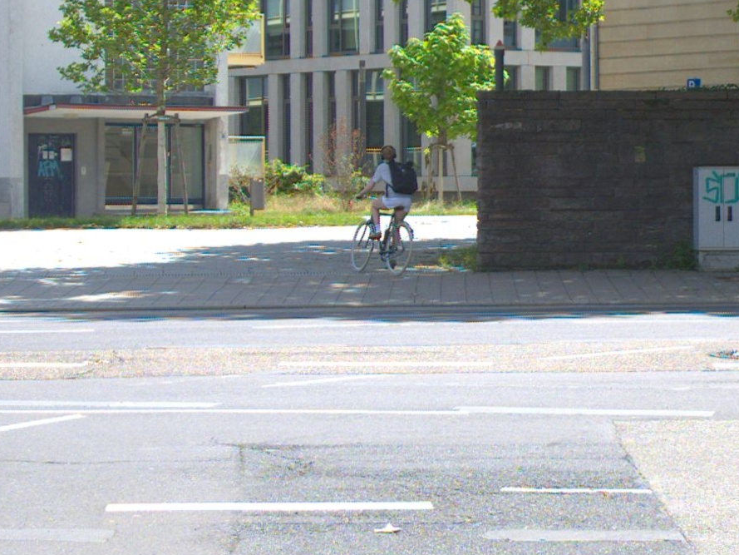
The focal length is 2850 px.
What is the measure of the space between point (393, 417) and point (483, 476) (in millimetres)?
2848

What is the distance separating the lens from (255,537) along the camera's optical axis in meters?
11.5

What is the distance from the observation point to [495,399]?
1745 cm

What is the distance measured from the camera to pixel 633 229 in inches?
1462

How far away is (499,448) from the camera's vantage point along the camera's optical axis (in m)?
15.0

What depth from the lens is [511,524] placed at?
39.0 ft

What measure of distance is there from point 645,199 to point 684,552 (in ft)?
86.6

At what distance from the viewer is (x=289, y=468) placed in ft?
46.5

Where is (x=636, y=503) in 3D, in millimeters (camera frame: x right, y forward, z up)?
(1165, 12423, -982)

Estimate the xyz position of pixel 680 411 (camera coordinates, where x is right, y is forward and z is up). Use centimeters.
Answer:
(187, 1708, -80)

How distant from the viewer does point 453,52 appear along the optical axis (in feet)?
261

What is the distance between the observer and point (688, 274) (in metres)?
36.3

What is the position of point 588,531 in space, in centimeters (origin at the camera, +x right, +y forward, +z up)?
(90, 1163, -103)

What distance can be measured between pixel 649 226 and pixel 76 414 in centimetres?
2112

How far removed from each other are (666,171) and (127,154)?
31752 mm

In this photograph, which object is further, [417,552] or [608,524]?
[608,524]

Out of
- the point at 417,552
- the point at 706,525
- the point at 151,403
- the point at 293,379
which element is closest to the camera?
the point at 417,552

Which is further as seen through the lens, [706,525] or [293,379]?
[293,379]

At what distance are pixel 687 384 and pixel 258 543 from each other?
24.6 ft

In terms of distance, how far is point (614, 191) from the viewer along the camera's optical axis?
37100 millimetres

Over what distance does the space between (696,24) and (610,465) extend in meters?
46.8

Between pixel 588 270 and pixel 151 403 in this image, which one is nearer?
pixel 151 403

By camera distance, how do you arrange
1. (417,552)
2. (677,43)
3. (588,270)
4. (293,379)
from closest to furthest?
(417,552), (293,379), (588,270), (677,43)
